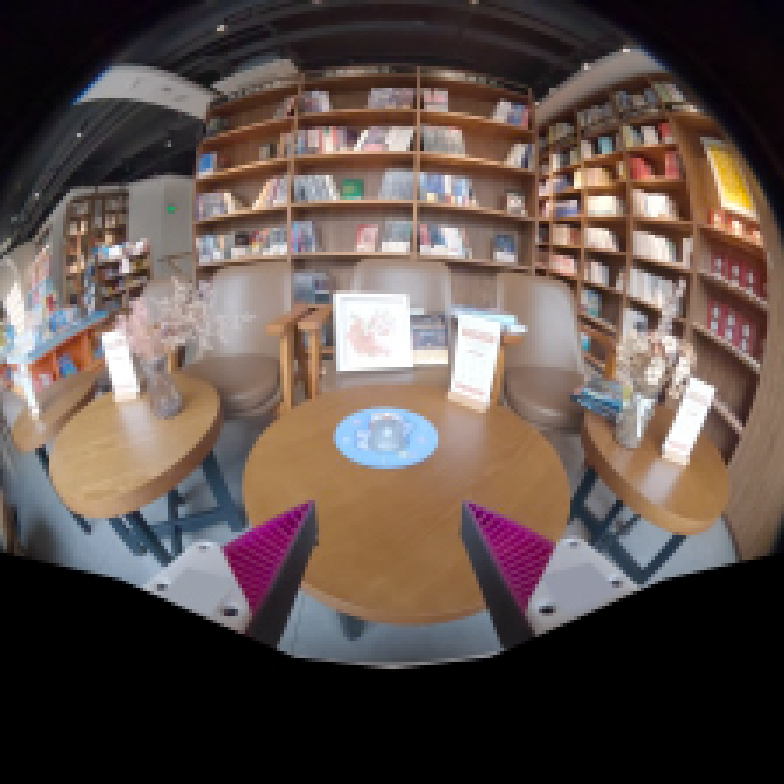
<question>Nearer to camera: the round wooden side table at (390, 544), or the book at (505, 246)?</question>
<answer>The round wooden side table</answer>
